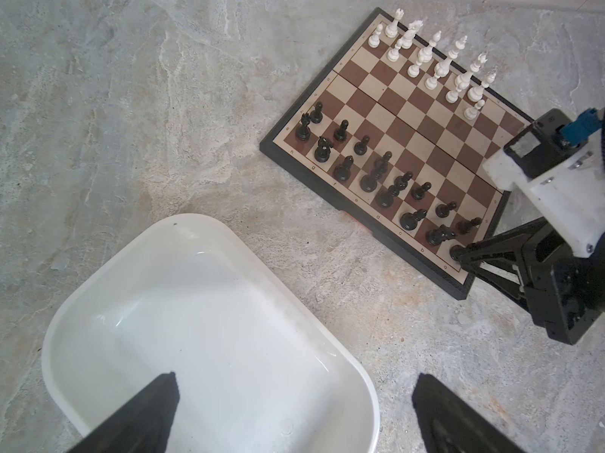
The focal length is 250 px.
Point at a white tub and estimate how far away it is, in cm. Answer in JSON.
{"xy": [221, 227], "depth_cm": 21.8}
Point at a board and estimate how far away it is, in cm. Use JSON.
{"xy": [416, 129], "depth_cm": 33.7}
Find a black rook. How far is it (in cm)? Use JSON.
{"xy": [455, 251], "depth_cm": 29.3}
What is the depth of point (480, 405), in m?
0.276
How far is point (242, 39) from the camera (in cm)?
35.6
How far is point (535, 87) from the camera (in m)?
0.411
